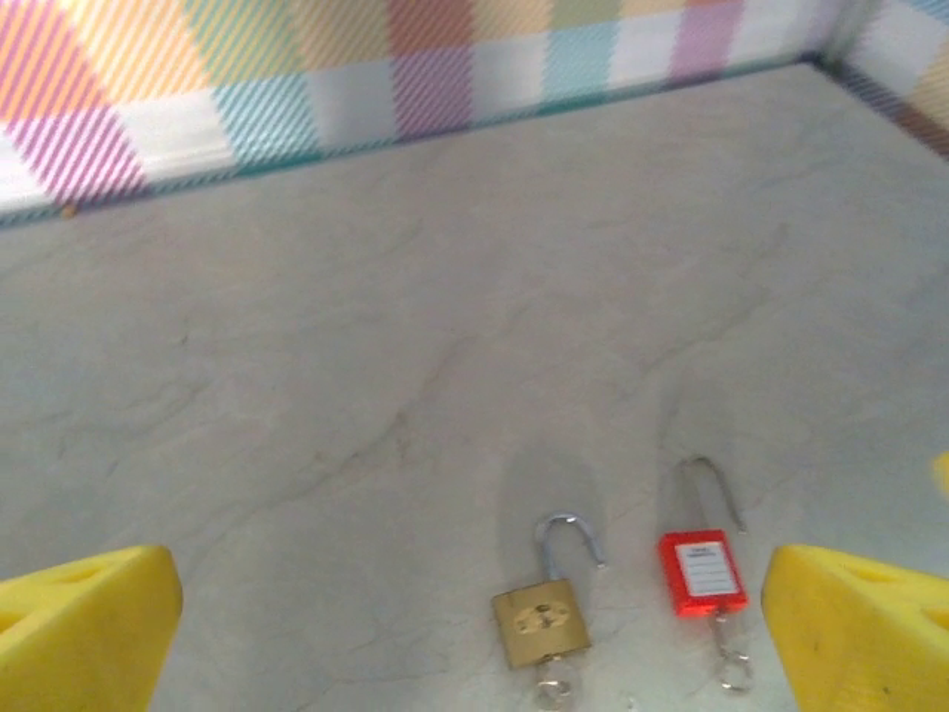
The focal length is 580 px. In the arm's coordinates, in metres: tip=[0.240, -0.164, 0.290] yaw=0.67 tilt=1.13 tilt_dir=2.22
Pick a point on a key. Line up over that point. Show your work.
Key: at (550, 689)
Going straight down, the gripper lands: below the picture
Gap right in the picture ≈ 0.057 m
Gap up in the picture ≈ 0.028 m
Picture right, in the arm's axes = (cos(yaw), sin(yaw)) = (cos(0.67), sin(0.67)) = (0.784, 0.621)
Picture up, in the arm's axes = (-sin(yaw), cos(yaw)) = (-0.621, 0.784)
Move = gap right × picture right + gap up × picture up = 0.057 × (0.784, 0.621) + 0.028 × (-0.621, 0.784) = (0.027, 0.057) m
Goal = tip + move = (0.240, -0.164) + (0.027, 0.057) = (0.267, -0.107) m
Length of the move = √(0.027² + 0.057²) = 0.063 m
Lined up before the move (within 0.02 m)? 0.063 ≥ 0.02, so no
